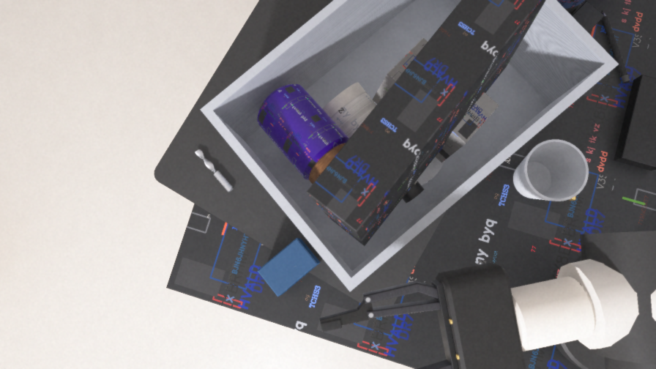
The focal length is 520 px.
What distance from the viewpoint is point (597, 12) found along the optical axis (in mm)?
704

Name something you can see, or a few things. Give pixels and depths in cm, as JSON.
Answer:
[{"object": "block", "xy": [288, 266], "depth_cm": 66.6}, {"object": "jar", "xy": [301, 129], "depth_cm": 59.7}, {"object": "cup", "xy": [552, 171], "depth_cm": 70.8}]

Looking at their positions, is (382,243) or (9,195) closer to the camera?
(382,243)

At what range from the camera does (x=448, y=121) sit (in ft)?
1.520

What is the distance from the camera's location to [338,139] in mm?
595

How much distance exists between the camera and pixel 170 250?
1.605 meters

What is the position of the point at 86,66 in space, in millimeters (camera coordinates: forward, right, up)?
(1694, -793, 385)

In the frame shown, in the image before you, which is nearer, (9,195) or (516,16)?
(516,16)

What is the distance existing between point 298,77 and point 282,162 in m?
0.125

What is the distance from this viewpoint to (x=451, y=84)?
43.0 centimetres

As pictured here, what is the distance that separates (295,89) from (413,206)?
0.235m

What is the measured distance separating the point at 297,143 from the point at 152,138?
118.2 centimetres

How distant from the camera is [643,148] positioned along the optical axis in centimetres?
69.3

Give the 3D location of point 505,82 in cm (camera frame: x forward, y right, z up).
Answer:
(73.3, 25.2, 14.5)

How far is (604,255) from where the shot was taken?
1.625 ft

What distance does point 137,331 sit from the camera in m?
1.580

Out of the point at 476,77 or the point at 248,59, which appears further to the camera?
the point at 248,59

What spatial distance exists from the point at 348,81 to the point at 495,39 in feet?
1.092
